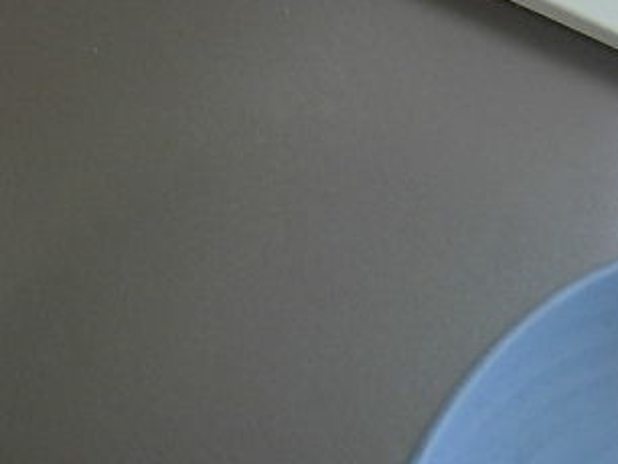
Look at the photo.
[request] Could you estimate how far the point at (159, 92) is from the camera? Reply in plain English.
[reply] The photo places the point at (159, 92) at a depth of 11.0 inches.
[request] Find the depth of the point at (473, 442). Reply in plain English.
[reply] The distance from the camera to the point at (473, 442) is 7.2 inches.
[request] Can you tell how far the point at (29, 191) is from the camera? Reply in plain English.
[reply] The camera sees the point at (29, 191) at a depth of 9.9 inches.
[request] distance camera the point at (69, 460)
Reply in plain English.
[reply] In camera coordinates, the point at (69, 460) has a depth of 9.2 inches.
[request] does the point at (102, 173) sit further than 7 inches away from the lens
Reply YES or NO.
[reply] YES
[request] Say the depth of the point at (122, 343). Reply in plain English.
[reply] The range from the camera to the point at (122, 343) is 9.8 inches.
[request] what depth is the point at (282, 335) at
Reply in plain English.
[reply] In camera coordinates, the point at (282, 335) has a depth of 10.8 inches.
[request] distance from the point at (159, 92) to the point at (69, 460)? Reply in plain English.
[reply] The straight-line distance between the point at (159, 92) and the point at (69, 460) is 4.4 inches.
